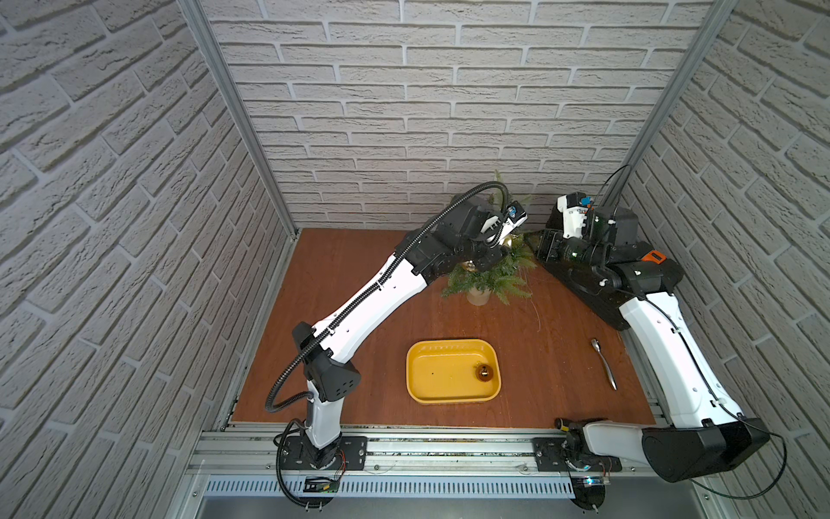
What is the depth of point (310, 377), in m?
0.51
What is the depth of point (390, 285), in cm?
47.5
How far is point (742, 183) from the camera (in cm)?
66.4
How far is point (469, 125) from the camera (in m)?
0.95
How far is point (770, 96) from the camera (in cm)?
61.0
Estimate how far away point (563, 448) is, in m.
0.76
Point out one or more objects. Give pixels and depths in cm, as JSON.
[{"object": "metal spoon", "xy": [596, 343], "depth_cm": 92.2}, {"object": "white tree pot", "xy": [475, 298], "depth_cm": 100.3}, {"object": "yellow black screwdriver handle", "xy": [563, 424], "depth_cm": 78.0}]
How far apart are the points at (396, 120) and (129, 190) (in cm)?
64.8
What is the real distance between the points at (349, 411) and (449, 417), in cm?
26.4
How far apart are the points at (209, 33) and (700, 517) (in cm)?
159.1
